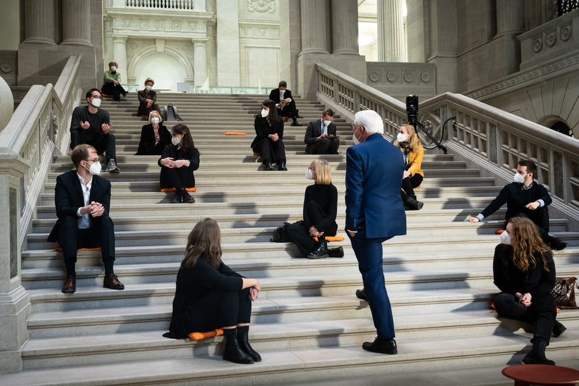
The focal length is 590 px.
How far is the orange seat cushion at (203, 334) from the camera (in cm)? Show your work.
Edge pixels: (188, 337), (223, 332)
Actual size ≈ 28.5 cm
Size in pixels = √((223 - 188)² + (337 - 332)²) = 35 px
Depth = focal length × actual size / size in pixels = 590 × 28.5 / 35 = 480.4 cm
